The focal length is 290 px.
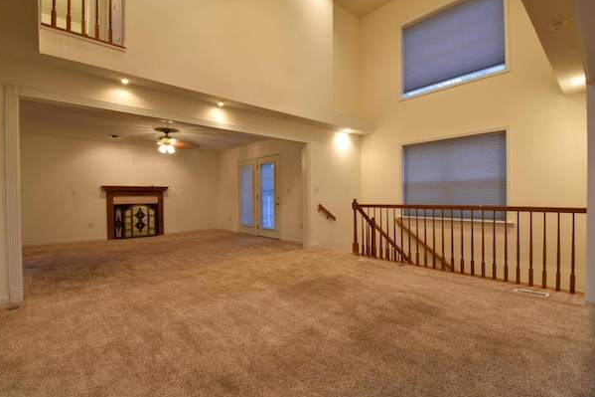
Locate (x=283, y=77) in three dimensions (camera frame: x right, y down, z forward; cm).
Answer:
(-25, -222, 528)

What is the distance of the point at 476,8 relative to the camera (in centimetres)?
561

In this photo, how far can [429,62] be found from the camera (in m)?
6.32

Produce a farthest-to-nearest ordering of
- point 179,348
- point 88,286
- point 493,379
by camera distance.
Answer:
point 88,286
point 179,348
point 493,379

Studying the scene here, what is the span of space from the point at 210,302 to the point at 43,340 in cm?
132

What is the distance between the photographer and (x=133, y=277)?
13.0ft

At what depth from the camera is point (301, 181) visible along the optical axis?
22.5 ft

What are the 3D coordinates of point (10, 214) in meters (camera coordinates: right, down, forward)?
(-3.07, 0.17, 3.03)

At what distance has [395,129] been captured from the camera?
6.72 m

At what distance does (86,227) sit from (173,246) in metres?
2.83

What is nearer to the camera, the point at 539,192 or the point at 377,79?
the point at 539,192

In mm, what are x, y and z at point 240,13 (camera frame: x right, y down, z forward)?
(-928, -3028, 4722)

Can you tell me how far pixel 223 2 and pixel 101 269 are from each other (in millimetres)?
4576

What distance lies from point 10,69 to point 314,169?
4.80m

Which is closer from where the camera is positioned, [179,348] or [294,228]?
[179,348]

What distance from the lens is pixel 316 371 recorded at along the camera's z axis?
1794 millimetres

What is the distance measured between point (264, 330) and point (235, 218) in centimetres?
698

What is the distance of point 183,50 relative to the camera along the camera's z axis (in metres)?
4.11

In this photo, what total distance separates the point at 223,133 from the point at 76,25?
12.7 ft

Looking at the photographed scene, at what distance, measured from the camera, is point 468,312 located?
267cm

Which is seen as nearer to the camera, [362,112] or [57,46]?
[57,46]

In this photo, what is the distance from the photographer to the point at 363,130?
6.93m

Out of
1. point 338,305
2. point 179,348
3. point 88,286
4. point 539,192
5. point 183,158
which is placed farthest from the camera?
point 183,158
